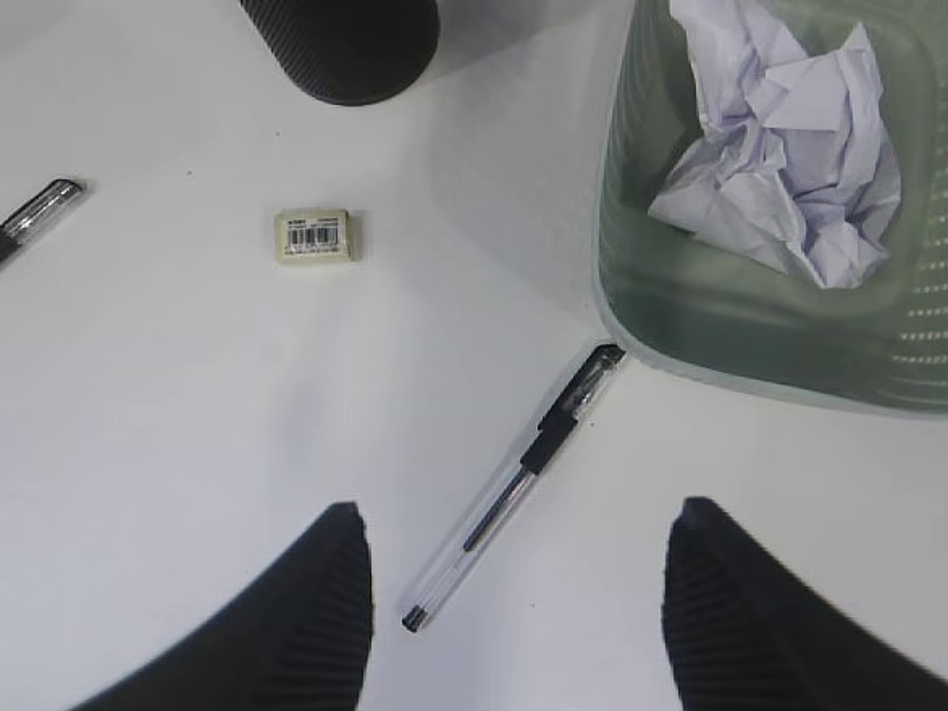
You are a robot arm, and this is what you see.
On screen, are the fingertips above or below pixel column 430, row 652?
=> above
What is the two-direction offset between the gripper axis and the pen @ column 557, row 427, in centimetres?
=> 2.4 cm to the right, then 9.9 cm down
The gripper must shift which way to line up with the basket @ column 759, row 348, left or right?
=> right
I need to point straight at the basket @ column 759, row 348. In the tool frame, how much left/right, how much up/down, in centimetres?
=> 11.3 cm to the right, then 6.8 cm down
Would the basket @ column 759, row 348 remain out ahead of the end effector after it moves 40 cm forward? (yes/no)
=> no
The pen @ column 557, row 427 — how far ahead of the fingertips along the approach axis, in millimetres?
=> 203 mm
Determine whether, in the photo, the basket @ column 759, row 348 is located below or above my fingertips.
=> above
